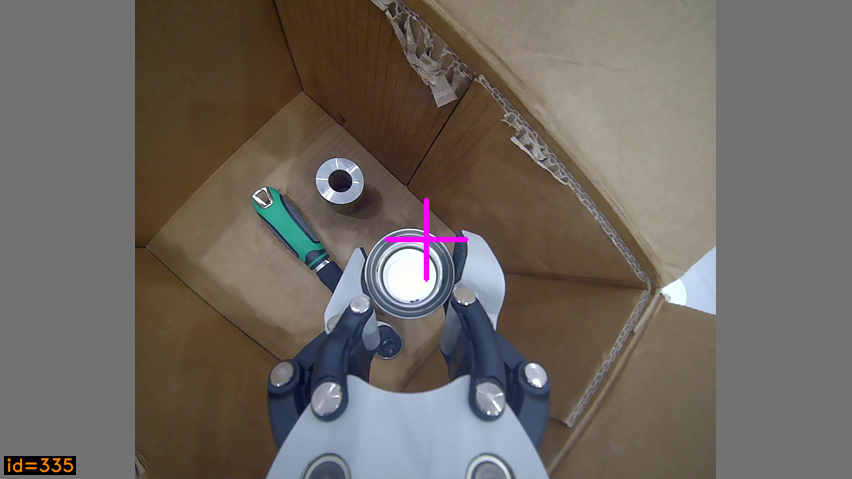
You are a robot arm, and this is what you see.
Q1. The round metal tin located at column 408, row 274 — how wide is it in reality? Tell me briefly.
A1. 3.8 cm or so.

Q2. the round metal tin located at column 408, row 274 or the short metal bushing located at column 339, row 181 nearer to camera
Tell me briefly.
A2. It looks like the round metal tin is nearer.

